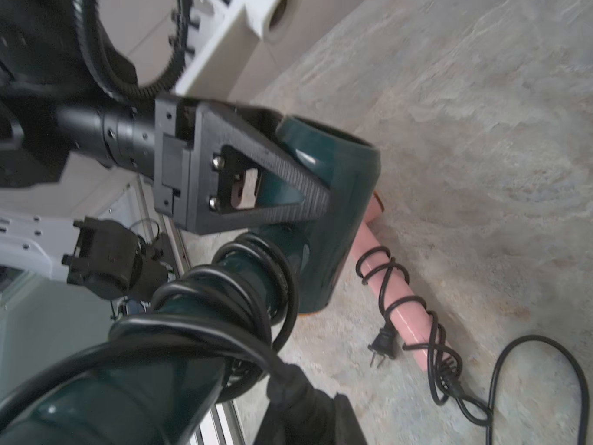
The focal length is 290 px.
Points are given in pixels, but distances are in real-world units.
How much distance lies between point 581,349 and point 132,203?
75.1 cm

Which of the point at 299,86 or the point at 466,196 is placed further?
the point at 299,86

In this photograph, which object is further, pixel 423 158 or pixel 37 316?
pixel 37 316

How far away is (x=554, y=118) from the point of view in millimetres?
344

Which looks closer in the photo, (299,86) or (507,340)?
(507,340)

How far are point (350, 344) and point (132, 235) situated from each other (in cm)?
33.1

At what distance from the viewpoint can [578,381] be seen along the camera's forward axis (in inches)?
9.12

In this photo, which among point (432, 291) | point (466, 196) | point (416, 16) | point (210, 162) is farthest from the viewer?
point (416, 16)

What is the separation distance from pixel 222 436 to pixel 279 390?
34.5 centimetres

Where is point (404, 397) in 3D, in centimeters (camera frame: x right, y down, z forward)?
(11.0, 16.6, 28.2)

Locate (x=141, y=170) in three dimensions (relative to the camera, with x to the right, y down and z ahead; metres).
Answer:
(-0.105, -0.032, 0.205)

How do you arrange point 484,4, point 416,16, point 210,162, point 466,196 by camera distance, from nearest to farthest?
point 210,162 → point 466,196 → point 484,4 → point 416,16

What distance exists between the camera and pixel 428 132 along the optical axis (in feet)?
1.350

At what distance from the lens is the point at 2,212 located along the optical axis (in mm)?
359

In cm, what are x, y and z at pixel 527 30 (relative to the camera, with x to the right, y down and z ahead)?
(32.6, -25.1, 41.7)

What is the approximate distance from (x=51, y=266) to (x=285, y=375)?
40.7 cm

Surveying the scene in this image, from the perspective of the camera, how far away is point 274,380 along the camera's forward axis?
0.261 ft

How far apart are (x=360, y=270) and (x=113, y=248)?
12.81 inches

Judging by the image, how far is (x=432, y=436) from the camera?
10.18 inches

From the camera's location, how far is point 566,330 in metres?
0.251

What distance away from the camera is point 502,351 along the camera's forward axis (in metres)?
0.262

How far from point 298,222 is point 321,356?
22.7cm

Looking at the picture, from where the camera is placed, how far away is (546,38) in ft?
1.303
